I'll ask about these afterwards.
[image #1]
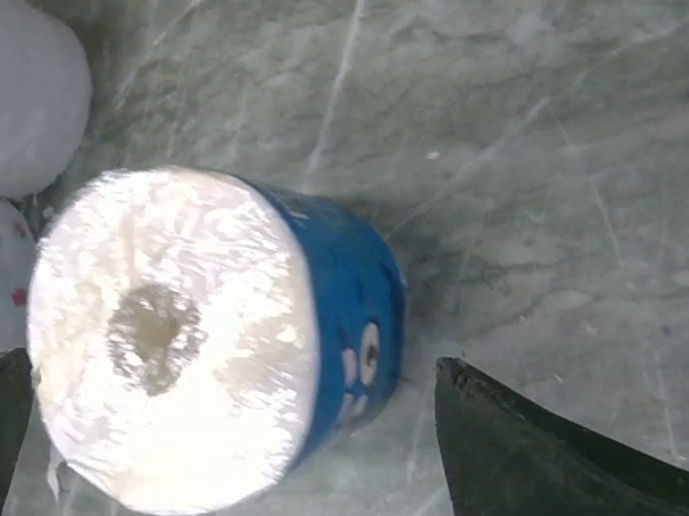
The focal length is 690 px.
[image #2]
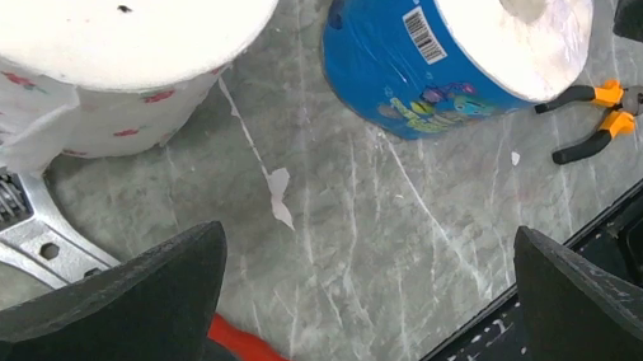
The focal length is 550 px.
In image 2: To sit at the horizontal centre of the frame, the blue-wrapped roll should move left.
